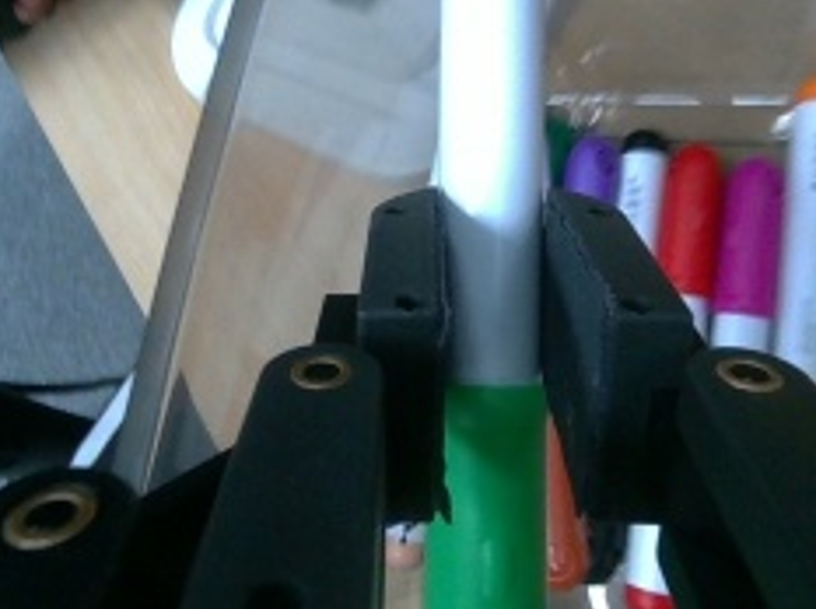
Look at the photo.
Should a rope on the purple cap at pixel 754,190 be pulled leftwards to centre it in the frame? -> yes
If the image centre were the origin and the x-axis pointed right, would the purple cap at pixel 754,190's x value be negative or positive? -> positive
